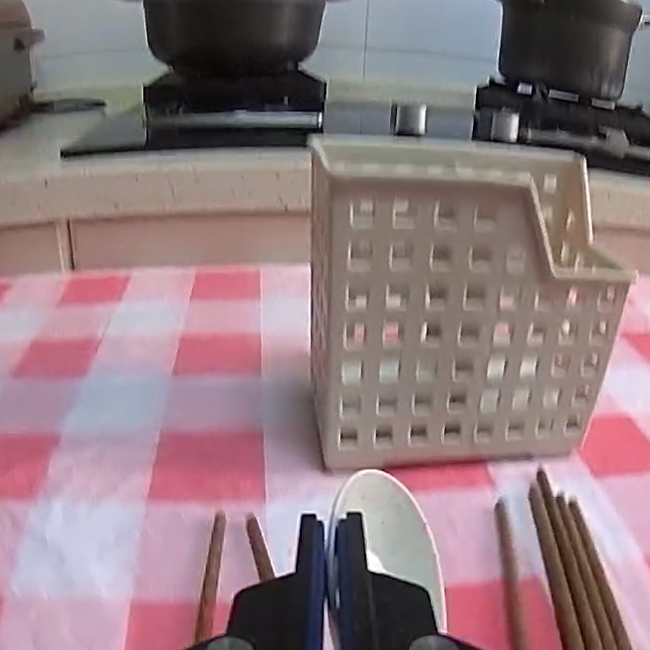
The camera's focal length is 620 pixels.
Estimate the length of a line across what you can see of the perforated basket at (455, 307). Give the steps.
Real size ≈ 16.3 cm
Edge pixels: (472, 143), (472, 460)
Apparent size = 460 - 143 = 317 px
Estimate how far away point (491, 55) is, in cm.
98.1
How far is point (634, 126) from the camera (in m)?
0.705
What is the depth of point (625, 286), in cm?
26.1
